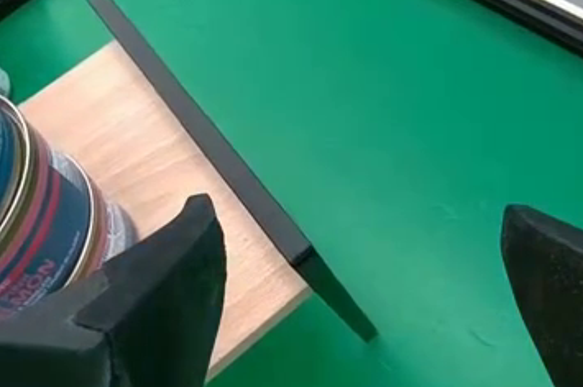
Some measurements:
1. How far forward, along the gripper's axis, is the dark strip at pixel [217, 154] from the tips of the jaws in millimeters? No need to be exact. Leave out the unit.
113
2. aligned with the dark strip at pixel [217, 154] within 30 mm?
no
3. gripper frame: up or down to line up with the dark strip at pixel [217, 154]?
down
